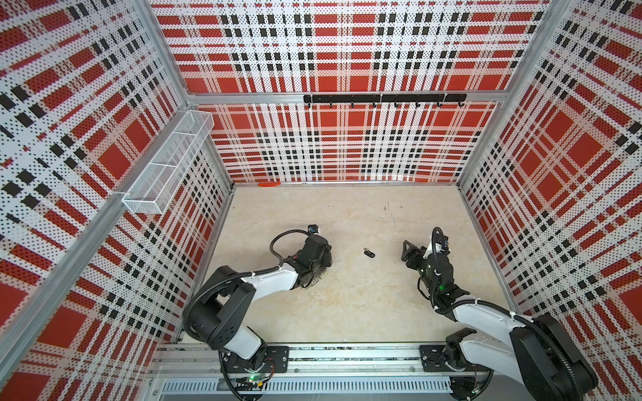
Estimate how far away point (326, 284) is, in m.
0.907
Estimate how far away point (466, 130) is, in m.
1.060
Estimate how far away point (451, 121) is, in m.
1.031
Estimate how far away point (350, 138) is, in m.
1.103
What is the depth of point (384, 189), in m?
1.231
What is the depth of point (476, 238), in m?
1.037
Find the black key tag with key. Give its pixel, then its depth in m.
(367, 252), 0.989 m
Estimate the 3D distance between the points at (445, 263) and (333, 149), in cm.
71.5
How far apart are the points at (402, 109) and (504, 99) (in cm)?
37.2
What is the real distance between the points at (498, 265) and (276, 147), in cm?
108.1
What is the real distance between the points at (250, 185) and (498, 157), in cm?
116.0
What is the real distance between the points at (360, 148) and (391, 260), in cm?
52.9
